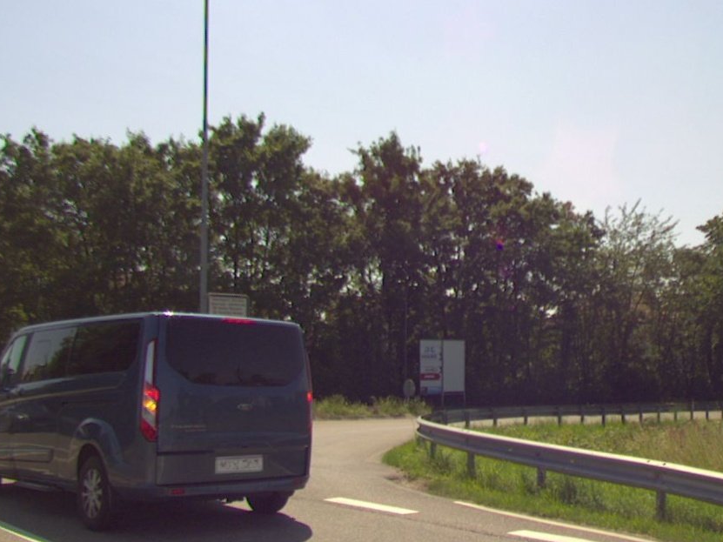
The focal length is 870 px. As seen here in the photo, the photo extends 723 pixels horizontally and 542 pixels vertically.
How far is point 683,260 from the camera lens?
2081 inches

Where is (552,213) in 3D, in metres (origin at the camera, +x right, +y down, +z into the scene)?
(9.93, -2.93, 44.54)

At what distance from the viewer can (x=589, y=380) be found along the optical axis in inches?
1971

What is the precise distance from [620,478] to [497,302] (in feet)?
126

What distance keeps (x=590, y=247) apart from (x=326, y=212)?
48.4 ft

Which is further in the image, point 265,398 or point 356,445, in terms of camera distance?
point 356,445

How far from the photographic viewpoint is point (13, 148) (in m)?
38.2

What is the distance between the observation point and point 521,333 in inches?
1727

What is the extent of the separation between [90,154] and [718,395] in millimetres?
42635

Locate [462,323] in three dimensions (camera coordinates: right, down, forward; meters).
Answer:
(4.97, 2.47, 42.36)

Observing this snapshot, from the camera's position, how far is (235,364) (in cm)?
704

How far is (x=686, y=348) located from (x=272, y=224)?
3264cm

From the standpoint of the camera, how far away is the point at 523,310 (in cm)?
4689

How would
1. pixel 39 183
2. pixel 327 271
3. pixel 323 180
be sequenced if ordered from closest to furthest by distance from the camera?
pixel 39 183, pixel 327 271, pixel 323 180

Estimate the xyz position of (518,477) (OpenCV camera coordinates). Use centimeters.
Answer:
(199, 256, 1079)

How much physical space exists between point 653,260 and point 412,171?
57.9 feet

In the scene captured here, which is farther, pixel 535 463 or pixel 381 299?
pixel 381 299

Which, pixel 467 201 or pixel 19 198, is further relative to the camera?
pixel 467 201

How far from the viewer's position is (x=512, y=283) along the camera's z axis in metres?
45.6

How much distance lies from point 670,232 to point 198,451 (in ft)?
164

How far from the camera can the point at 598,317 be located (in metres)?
47.8

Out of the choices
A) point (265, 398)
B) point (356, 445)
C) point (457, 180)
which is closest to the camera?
point (265, 398)

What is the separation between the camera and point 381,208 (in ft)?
129
